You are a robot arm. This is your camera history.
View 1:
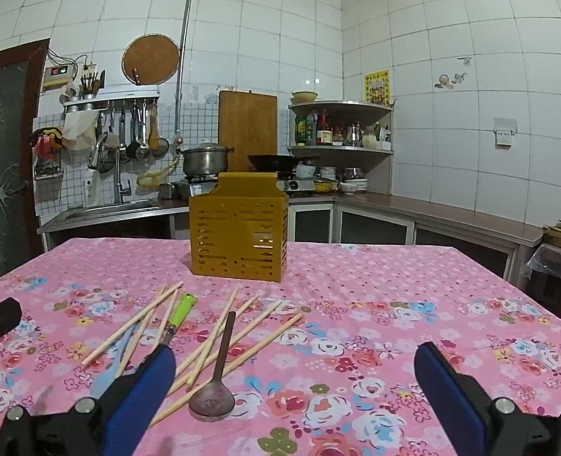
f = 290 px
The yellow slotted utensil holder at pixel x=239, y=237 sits 44.5 cm from the camera.
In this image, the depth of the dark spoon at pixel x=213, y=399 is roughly 19.1 cm.
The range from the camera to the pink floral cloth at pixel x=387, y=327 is 31.1 cm.
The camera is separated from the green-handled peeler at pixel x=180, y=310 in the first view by 32.7 cm.
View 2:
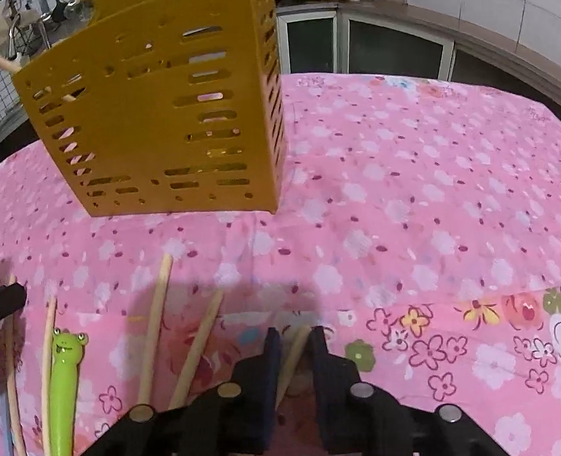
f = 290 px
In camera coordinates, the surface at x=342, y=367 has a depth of 8.5 cm.
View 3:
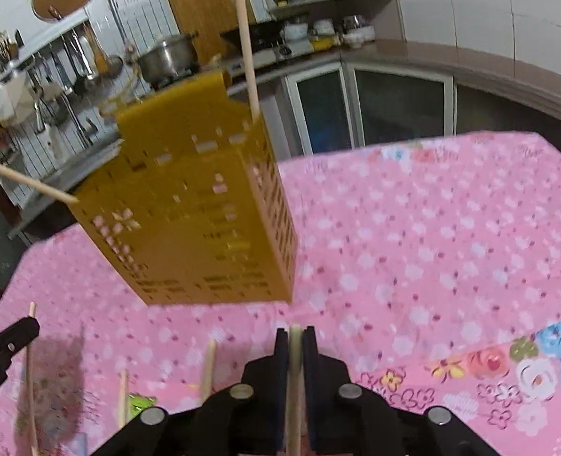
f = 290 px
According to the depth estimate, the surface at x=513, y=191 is 25.0 cm from the camera.
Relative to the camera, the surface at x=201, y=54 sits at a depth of 128.8 cm.
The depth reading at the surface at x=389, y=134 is 121.4 cm.
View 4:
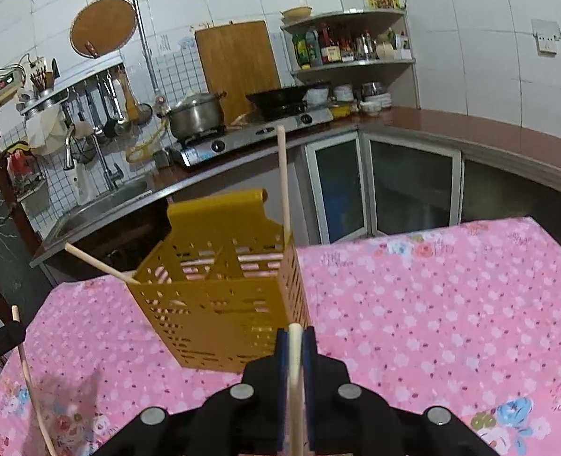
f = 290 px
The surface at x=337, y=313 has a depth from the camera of 32.7 cm.
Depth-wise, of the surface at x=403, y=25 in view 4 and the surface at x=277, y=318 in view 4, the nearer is the surface at x=277, y=318 in view 4.
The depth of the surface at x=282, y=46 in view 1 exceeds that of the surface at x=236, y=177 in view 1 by 139.3 cm.
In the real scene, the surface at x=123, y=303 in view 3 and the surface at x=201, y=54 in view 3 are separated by 144.9 cm, point to point.
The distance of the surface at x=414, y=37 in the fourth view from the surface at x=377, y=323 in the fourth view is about 170.8 cm.
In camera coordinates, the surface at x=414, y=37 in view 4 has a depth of 128.4 cm.
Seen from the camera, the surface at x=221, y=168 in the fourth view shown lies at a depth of 105.5 cm.
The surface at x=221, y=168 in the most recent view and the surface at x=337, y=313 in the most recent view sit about 84.8 cm from each other.
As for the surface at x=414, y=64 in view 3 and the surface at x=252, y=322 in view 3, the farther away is the surface at x=414, y=64 in view 3.
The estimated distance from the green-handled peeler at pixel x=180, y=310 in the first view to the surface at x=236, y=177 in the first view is 26.2 cm.
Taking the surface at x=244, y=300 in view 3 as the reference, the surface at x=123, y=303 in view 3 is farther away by 3.6 cm.
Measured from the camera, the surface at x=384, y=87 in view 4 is 162.9 cm away.
